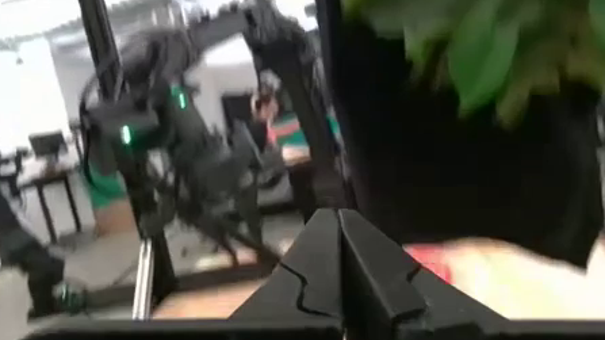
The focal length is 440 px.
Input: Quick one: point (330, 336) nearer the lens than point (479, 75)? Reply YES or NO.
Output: YES
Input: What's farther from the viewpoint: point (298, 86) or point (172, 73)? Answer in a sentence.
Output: I'd go with point (298, 86).
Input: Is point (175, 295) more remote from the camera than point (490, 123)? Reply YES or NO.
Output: YES
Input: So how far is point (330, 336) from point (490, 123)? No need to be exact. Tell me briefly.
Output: 27 centimeters
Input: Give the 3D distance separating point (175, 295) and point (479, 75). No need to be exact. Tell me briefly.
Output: Close to 77 centimeters.
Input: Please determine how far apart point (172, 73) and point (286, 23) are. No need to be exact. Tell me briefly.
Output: 25 centimeters
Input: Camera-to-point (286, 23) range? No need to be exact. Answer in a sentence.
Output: I'd estimate 65 centimeters.
